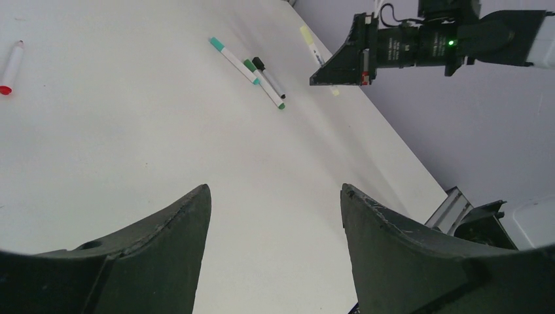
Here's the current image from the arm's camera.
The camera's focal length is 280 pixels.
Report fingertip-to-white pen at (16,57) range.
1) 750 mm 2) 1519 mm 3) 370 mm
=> 3
